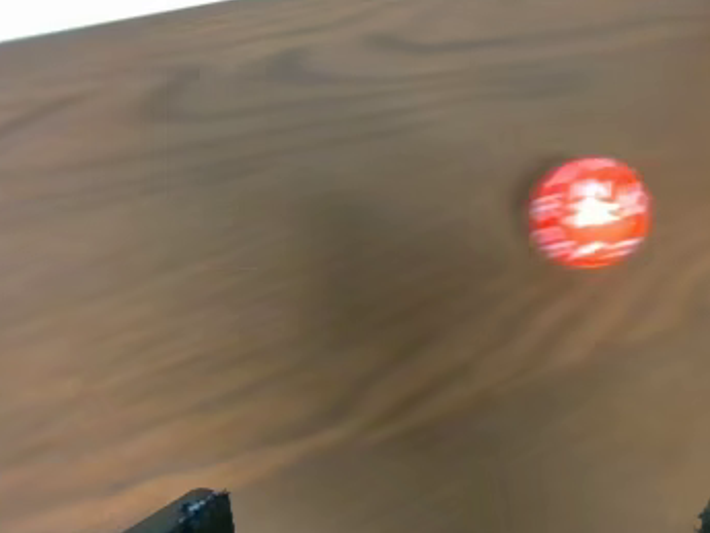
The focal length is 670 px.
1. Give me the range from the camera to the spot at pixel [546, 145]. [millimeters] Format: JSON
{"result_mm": 449}
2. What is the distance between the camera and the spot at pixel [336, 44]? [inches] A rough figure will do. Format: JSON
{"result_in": 20}
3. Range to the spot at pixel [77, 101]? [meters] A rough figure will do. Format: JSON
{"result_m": 0.47}
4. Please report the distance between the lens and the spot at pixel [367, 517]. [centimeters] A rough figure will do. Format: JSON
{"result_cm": 33}
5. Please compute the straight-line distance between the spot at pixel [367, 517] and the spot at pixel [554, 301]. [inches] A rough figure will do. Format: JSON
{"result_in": 6}
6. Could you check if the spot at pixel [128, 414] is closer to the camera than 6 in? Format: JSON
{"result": false}
